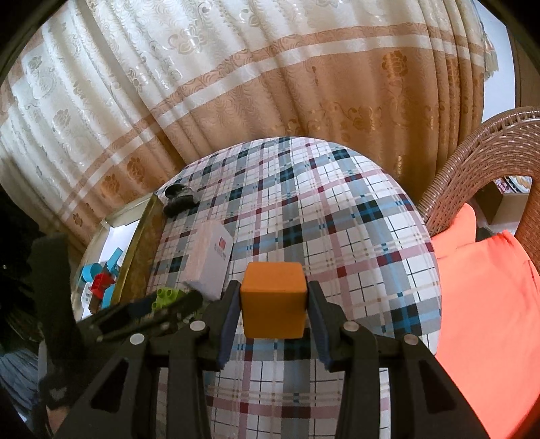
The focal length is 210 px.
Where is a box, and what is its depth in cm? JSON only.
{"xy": [211, 260], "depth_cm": 19.2}
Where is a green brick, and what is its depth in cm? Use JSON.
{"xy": [163, 297], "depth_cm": 18.4}
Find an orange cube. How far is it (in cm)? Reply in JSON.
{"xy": [273, 299], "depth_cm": 11.2}
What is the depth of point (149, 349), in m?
0.063
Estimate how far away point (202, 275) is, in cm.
17.7
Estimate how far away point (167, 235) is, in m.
0.315
